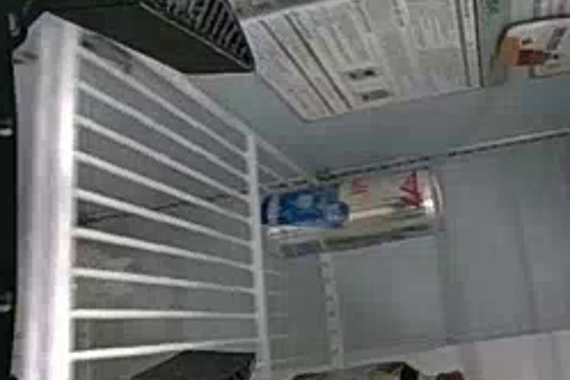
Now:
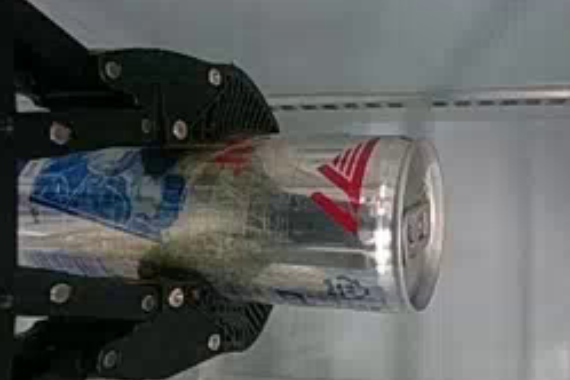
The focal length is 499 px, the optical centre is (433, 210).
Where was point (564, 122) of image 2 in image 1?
[527, 153]
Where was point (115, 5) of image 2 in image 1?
[289, 132]
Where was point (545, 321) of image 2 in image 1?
[538, 274]
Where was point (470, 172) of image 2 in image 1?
[476, 192]
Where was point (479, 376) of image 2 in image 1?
[504, 316]
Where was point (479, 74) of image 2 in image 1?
[474, 134]
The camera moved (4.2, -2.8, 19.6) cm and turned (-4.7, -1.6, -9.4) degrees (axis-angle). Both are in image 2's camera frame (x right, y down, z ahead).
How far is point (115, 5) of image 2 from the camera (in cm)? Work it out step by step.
In image 1: (289, 132)
Lens distortion: small
With the camera's turn undone = (289, 132) rotated by (4.7, 1.6, 9.4) degrees = (320, 69)
Disparity in x = 320 - 115 = 205 px
Pixels from centre = 320 - 433 = -113 px
Depth = (focal length × move right - pixels from centre × move ahead) / disparity = (499 × 4.2 - (-113) × 19.6) / 205 = (2095.8 - (-2214.8)) / 205 = 4310.6 / 205 = 21.0 cm
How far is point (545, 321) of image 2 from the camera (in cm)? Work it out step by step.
In image 1: (538, 274)
Lens distortion: small
With the camera's turn undone = (538, 274) rotated by (4.7, 1.6, 9.4) degrees = (543, 251)
Disparity in y = 251 - 321 = -70 px
Pixels from centre = 251 - 210 = 41 px
Depth = (focal length × move down - pixels from centre × move ahead) / disparity = (499 × (-2.8) - 41 × 19.6) / (-70) = (-1397.2 - 803.6) / (-70) = -2200.8 / (-70) = 31.4 cm
